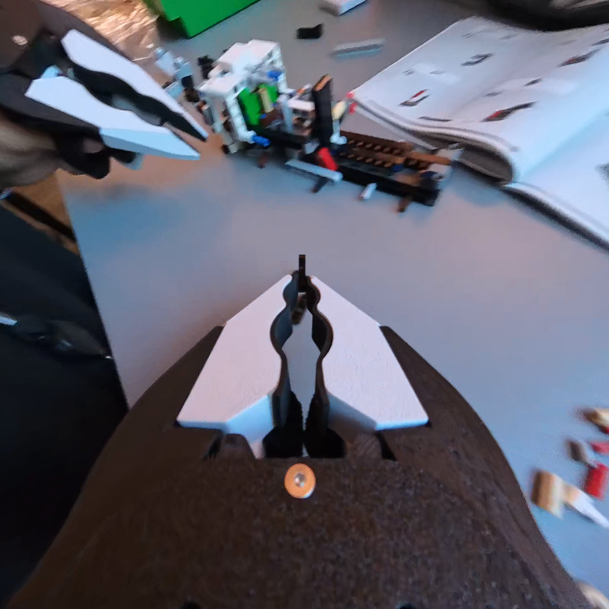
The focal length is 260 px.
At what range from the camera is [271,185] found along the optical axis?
0.776 feet

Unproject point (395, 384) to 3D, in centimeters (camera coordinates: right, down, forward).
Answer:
(2.6, 2.3, 7.3)

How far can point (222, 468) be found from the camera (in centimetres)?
5.1

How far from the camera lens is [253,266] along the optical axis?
204mm

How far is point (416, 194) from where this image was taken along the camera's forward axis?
0.196m

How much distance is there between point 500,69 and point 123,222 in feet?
1.257

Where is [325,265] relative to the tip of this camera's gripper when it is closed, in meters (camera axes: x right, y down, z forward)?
(0.017, -0.014, 0.041)

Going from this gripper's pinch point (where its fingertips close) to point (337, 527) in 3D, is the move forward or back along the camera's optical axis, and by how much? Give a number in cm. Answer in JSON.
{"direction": "back", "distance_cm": 10.9}

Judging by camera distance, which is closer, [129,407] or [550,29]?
[129,407]

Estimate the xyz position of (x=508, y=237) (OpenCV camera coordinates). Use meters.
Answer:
(0.142, -0.046, 0.177)

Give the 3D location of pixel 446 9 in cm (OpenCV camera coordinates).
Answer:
(16.8, -34.9, 30.3)

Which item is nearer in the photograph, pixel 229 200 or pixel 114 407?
pixel 114 407

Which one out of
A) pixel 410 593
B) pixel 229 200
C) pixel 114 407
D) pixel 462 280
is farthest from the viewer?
pixel 229 200

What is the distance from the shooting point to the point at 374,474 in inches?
1.99

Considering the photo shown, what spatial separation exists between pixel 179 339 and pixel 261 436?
5.52 inches

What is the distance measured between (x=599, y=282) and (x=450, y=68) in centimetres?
24.6

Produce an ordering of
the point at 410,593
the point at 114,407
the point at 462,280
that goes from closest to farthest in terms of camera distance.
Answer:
the point at 410,593 < the point at 462,280 < the point at 114,407

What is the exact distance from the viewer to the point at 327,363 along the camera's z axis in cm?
8.0

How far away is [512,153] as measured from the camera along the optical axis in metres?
0.176

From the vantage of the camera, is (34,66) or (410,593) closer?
(410,593)

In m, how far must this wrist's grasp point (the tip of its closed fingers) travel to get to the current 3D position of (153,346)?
0.127

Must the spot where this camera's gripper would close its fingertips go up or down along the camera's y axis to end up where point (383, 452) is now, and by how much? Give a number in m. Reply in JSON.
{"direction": "down", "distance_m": 0.049}

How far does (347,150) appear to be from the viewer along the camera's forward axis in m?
0.210

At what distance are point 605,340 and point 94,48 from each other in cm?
38.2

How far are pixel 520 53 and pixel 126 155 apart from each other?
369 millimetres

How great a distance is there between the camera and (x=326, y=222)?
209 mm

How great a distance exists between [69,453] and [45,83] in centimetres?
24.0
